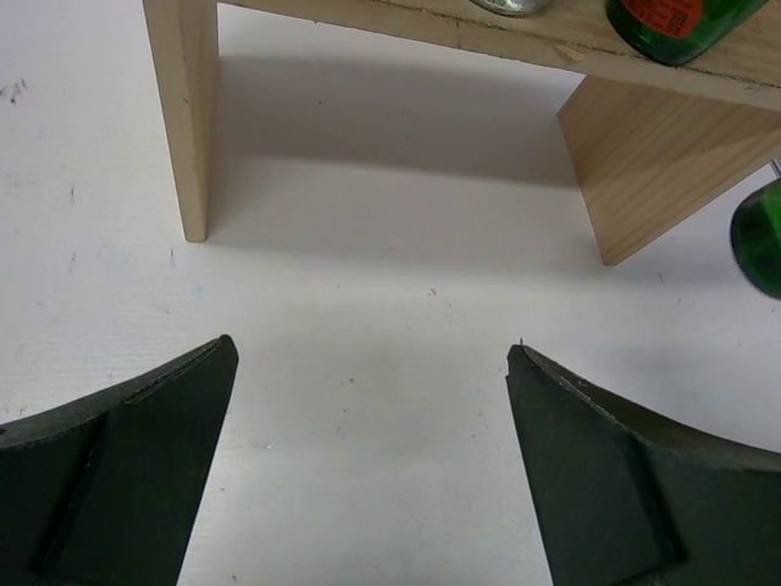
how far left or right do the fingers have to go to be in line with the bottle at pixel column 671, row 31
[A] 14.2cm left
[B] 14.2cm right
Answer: [B]
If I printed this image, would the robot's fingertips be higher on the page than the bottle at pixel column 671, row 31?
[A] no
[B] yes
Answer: [A]
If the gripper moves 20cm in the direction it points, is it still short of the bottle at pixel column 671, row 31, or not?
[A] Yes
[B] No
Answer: [B]
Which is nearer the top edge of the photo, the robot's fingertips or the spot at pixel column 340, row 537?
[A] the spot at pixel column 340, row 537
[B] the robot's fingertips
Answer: [B]
